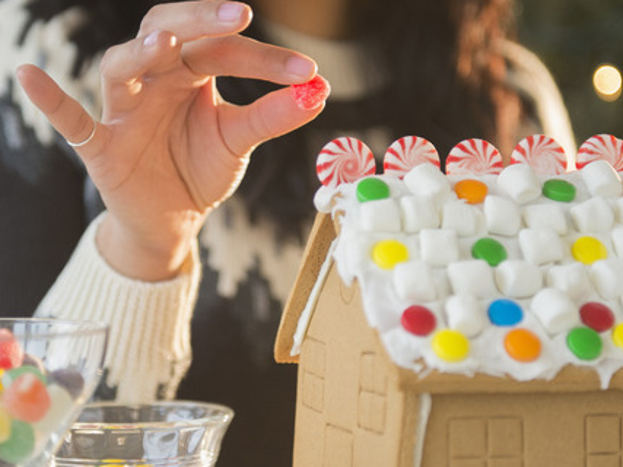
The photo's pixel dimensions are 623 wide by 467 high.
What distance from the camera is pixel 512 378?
600 mm

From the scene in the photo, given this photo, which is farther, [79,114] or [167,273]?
[167,273]

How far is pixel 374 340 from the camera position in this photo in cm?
62

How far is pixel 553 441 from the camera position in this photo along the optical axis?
628mm

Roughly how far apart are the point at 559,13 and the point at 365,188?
1.72m

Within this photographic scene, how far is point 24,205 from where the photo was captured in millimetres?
1180

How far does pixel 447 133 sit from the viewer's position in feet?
4.62

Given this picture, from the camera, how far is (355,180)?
689 mm

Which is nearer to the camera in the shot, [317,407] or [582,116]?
[317,407]

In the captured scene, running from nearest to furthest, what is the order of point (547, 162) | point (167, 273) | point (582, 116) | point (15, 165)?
point (547, 162), point (167, 273), point (15, 165), point (582, 116)

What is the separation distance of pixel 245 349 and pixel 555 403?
675 mm

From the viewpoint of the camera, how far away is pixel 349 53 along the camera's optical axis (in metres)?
1.43

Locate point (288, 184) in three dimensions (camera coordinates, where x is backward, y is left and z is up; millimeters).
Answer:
(-1292, 26, 54)

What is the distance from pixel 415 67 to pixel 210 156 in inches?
24.1

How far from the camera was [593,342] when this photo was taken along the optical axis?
0.61 m

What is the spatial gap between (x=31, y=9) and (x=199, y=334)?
39 cm

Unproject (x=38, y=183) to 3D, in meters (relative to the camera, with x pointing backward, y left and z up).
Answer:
(-1.18, 0.28, 0.05)

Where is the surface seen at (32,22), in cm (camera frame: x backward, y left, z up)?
(-122, 29, 22)

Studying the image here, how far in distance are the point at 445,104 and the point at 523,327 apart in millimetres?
839

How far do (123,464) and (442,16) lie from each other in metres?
0.88

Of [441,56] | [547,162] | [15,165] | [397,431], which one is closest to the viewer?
[397,431]

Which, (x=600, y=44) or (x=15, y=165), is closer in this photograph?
(x=15, y=165)

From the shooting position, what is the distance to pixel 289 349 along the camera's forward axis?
755 millimetres
